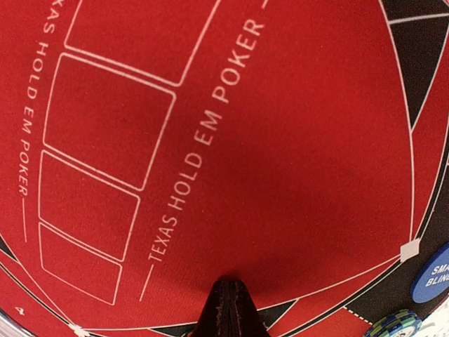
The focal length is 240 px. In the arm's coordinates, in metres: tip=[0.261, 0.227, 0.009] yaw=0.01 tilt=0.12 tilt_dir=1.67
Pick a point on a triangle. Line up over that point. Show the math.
Triangle: pixel (417, 49)
Where the gripper would land: (228, 289)
Error right in the image ≈ 0.070 m
Error up in the image ≈ 0.098 m
Image right, in the arm's axes = (cos(yaw), sin(yaw)) = (cos(0.01), sin(0.01)) = (1.000, 0.010)
Image up, in the arm's axes = (-sin(yaw), cos(yaw)) = (-0.010, 1.000)
Move = error right × image right + error up × image up = 0.070 × (1.000, 0.010) + 0.098 × (-0.010, 1.000) = (0.069, 0.099) m
Goal = tip + move = (0.261, 0.227) + (0.069, 0.099) = (0.330, 0.326) m
Distance to move = √(0.069² + 0.099²) = 0.121 m
Lined up already (within 0.02 m)? 0.121 ≥ 0.02, so no
